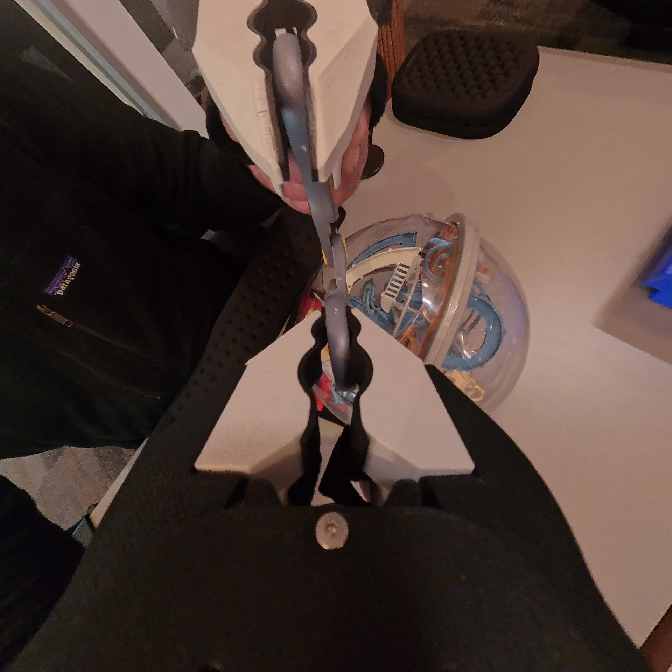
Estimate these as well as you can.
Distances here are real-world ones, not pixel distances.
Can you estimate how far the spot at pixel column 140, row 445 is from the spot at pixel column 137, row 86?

1.680 meters

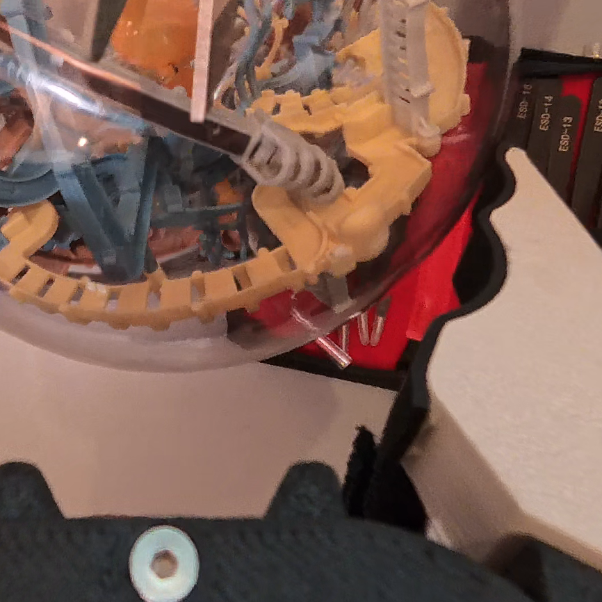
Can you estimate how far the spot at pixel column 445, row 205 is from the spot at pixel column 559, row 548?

0.079 meters

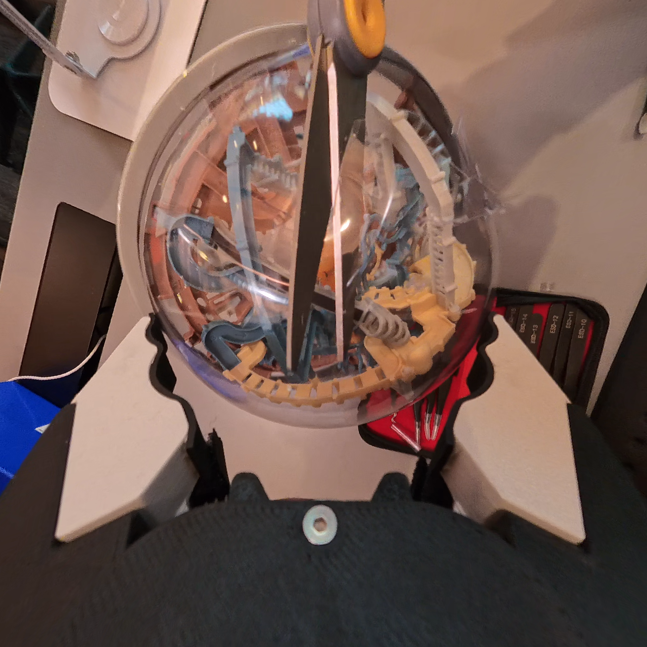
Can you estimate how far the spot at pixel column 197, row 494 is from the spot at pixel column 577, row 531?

0.184 meters

